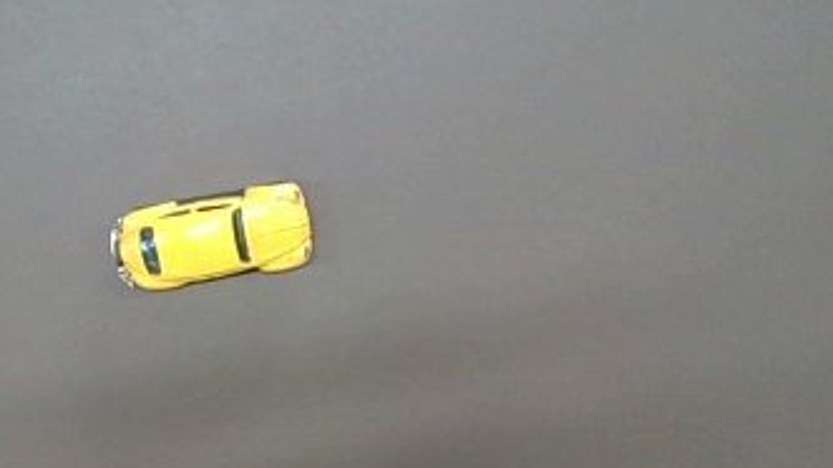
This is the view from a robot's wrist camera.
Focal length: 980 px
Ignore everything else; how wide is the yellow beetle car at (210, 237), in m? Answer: About 0.043 meters.
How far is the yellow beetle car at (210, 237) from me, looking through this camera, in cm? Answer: About 52.0 centimeters.
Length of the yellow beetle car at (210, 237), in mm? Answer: About 109 millimeters.
